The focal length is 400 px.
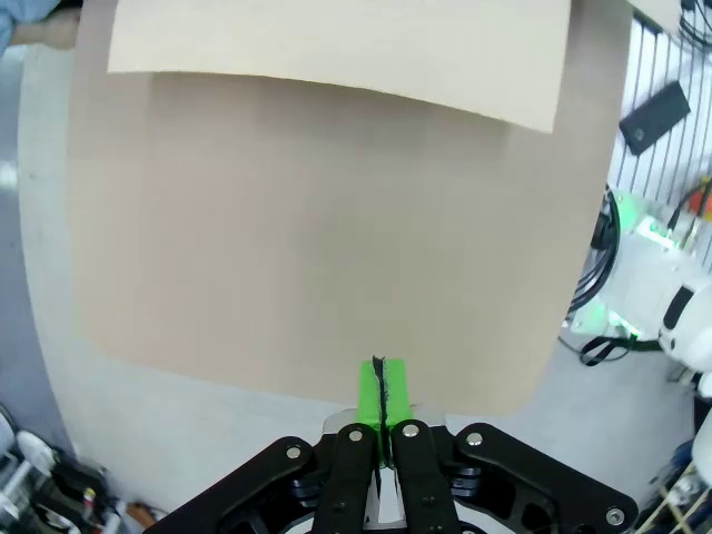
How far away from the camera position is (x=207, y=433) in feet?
5.406

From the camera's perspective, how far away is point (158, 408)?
1613 millimetres

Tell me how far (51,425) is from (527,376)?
2475 mm

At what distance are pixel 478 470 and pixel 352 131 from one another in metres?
0.324

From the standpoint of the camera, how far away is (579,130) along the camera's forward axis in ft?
1.151

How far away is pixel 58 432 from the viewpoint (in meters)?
1.760

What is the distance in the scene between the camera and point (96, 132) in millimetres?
355

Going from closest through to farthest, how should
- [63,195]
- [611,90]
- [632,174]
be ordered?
[611,90], [632,174], [63,195]

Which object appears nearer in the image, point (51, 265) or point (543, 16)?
point (543, 16)

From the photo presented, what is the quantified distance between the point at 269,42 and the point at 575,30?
1.001ft

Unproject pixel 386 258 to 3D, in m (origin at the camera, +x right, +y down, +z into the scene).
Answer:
(0.032, -0.014, 0.404)

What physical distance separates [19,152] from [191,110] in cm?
148.9

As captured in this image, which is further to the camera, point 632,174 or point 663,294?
point 632,174

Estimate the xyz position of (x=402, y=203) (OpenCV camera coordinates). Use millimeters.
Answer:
(46, -67, 383)

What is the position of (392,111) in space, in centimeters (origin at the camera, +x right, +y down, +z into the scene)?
(3.5, -14.8, 35.2)

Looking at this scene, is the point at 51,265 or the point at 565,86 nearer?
the point at 565,86

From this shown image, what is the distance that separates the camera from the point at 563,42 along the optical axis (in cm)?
22.9

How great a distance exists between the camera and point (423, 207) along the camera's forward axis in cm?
38.5

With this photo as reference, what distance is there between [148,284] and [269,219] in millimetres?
166

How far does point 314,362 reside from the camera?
0.451 m

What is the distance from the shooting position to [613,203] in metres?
0.490

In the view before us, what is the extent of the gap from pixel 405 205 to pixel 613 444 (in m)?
1.961

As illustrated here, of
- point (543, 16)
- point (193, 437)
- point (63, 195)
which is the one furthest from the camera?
point (193, 437)
